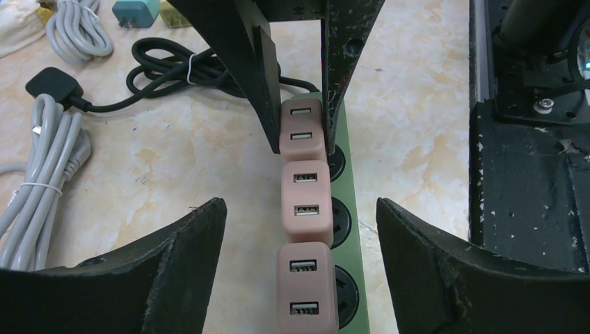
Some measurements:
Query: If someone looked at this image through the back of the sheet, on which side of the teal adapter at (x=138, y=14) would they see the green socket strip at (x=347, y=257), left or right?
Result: left
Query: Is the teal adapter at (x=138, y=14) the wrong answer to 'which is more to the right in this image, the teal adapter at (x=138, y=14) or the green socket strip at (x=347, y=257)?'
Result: yes
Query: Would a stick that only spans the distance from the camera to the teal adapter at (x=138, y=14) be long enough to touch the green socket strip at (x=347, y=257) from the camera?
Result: yes
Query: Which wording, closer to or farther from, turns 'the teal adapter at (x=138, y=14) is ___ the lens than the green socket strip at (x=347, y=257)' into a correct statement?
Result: farther from
